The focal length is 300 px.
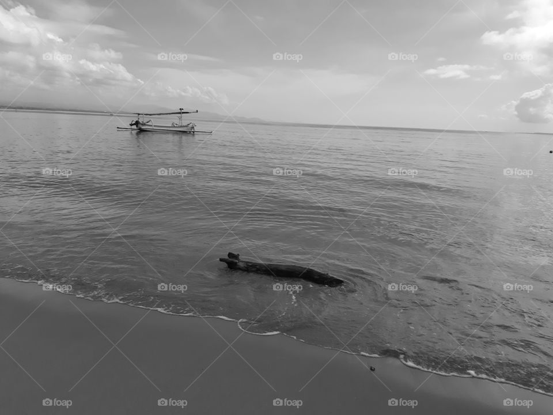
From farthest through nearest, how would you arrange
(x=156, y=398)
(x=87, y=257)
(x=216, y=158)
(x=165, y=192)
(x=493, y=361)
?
1. (x=216, y=158)
2. (x=165, y=192)
3. (x=87, y=257)
4. (x=493, y=361)
5. (x=156, y=398)

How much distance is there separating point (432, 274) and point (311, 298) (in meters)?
4.85

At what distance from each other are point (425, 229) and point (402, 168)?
915 inches

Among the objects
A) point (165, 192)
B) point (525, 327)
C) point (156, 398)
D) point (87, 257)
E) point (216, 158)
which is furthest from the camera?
point (216, 158)

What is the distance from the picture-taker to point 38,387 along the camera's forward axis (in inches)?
222

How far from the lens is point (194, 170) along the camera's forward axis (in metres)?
29.0

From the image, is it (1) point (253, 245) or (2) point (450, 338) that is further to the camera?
(1) point (253, 245)

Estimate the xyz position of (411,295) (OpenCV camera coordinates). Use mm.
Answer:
(4183, 2720, 9406)

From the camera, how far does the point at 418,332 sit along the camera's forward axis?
770 centimetres

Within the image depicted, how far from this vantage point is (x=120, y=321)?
24.8 feet

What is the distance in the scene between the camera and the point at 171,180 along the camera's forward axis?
79.7 ft

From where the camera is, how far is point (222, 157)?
38.6 meters

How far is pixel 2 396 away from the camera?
17.7 ft

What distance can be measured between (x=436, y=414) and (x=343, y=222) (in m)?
10.9

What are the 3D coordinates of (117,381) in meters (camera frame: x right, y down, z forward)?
(-3.04, 3.33, 5.83)

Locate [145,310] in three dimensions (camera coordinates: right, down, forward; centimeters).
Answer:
(-349, 274, 810)

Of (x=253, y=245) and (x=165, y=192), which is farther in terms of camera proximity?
(x=165, y=192)

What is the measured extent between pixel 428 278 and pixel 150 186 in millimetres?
18792

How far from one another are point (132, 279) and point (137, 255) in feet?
6.25

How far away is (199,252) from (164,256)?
1273mm

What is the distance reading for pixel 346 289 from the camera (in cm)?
964

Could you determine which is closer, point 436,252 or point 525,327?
point 525,327

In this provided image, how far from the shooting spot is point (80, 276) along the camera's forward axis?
958cm
